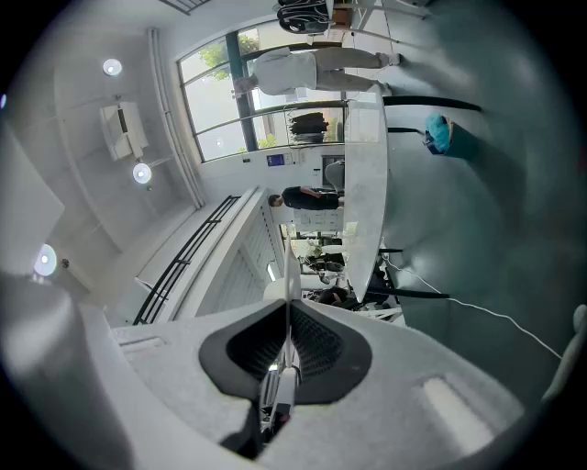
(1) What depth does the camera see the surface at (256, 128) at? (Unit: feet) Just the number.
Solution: 10.2
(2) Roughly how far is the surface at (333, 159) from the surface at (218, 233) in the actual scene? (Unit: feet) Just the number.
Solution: 10.3
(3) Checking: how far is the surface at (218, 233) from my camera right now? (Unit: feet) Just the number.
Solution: 7.7
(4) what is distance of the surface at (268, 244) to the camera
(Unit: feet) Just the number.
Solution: 16.2
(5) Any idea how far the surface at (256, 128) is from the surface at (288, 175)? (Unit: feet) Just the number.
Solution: 5.1
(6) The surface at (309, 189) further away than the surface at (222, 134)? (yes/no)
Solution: No.
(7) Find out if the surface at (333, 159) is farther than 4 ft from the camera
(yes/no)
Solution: Yes.
